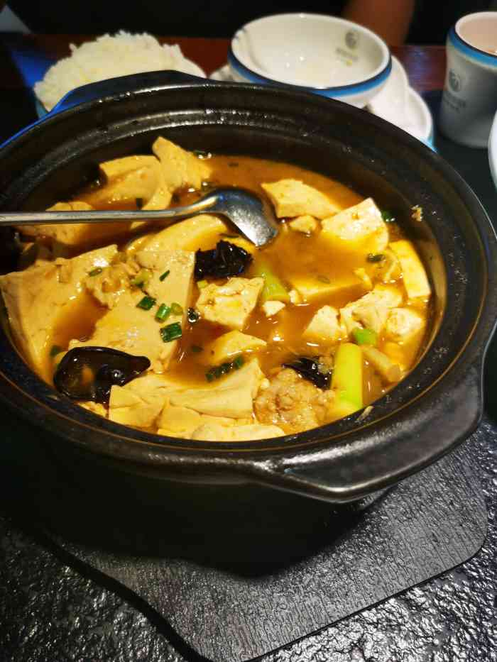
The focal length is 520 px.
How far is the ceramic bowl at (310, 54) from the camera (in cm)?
40.0
